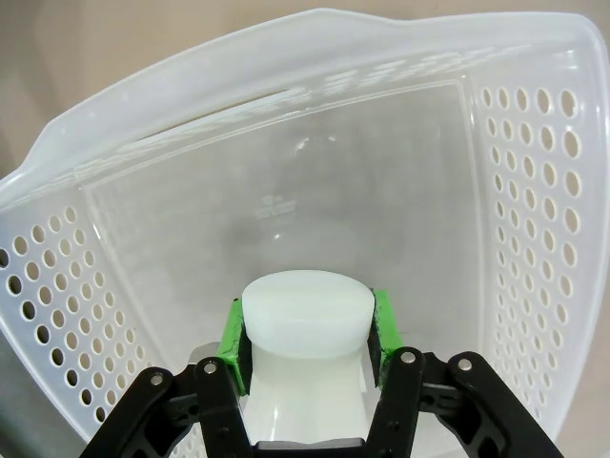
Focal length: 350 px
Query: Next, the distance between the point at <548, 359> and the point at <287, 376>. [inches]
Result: About 4.4 inches apart.
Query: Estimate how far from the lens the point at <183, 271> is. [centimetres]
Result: Its depth is about 16.6 centimetres.
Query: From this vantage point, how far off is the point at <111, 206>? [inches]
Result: I'd estimate 6.0 inches.
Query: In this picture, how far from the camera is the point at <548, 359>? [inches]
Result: Around 4.5 inches.
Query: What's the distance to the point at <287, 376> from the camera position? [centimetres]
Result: 13.0 centimetres from the camera.
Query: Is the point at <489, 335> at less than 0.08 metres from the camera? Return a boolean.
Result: False
